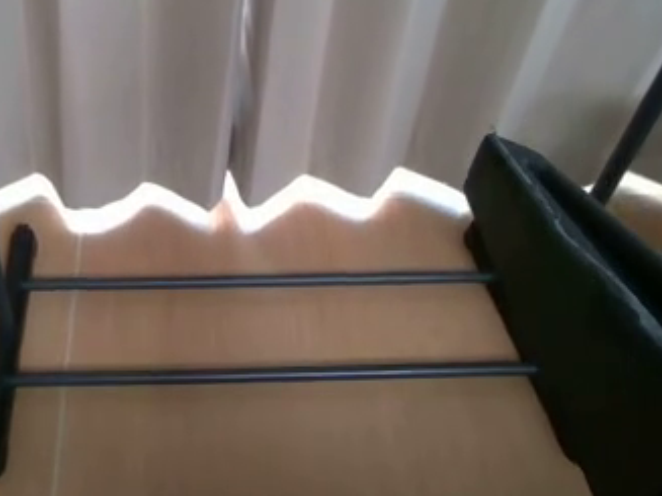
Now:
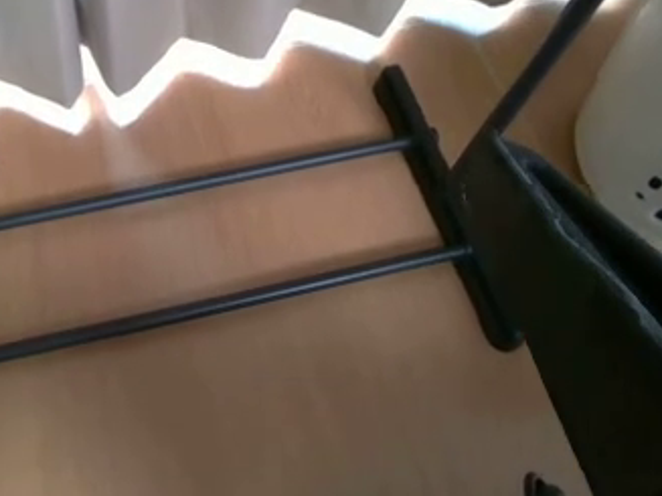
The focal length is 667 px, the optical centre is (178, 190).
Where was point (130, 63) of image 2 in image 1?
[263, 184]
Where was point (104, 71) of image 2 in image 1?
[241, 187]
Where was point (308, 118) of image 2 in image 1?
[405, 249]
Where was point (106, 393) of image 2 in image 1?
[211, 429]
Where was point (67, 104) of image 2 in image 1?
[208, 208]
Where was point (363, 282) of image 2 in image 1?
[445, 381]
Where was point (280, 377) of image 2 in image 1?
[365, 444]
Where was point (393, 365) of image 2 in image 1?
[470, 453]
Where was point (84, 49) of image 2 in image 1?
[227, 170]
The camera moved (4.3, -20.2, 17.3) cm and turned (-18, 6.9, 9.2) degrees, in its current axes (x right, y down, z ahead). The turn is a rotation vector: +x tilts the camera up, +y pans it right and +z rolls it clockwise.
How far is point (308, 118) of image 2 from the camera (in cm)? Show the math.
Same point in image 1: (405, 249)
Lens distortion: small
Corrected for the turn = (405, 249) rotated by (18, -6.9, -9.2) degrees = (313, 8)
Disparity in y = 8 - 118 = -110 px
Pixels from centre = 8 - 190 = -182 px
Depth = (focal length × move down - pixels from centre × move ahead) / disparity = (667 × (-20.2) - (-182) × 17.3) / (-110) = (-13473.4 - (-3148.6)) / (-110) = -10324.8 / (-110) = 93.9 cm
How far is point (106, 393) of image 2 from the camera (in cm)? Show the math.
Same point in image 1: (211, 429)
Lens distortion: small
Corrected for the turn = (211, 429) rotated by (18, -6.9, -9.2) degrees = (150, 209)
Disparity in y = 209 - 393 = -184 px
Pixels from centre = 209 - 190 = 19 px
Depth = (focal length × move down - pixels from centre × move ahead) / disparity = (667 × (-20.2) - 19 × 17.3) / (-184) = (-13473.4 - 328.7) / (-184) = -13802.1 / (-184) = 75.0 cm
